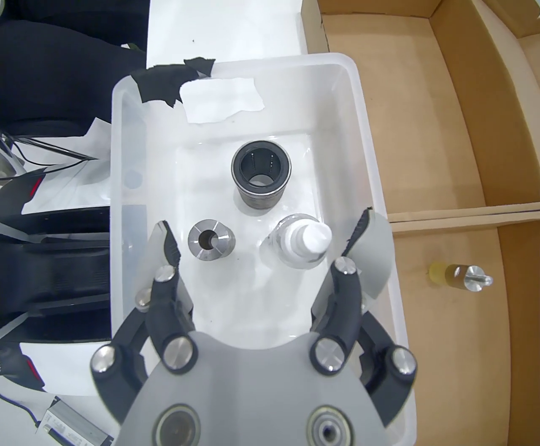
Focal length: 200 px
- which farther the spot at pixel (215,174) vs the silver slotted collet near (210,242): The spot at pixel (215,174)
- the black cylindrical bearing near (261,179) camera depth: 24 cm
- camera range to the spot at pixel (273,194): 17 cm
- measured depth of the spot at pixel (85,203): 46 cm
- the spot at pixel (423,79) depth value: 26 cm
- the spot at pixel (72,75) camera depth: 34 cm
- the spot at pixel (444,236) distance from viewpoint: 23 cm
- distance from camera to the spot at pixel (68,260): 49 cm
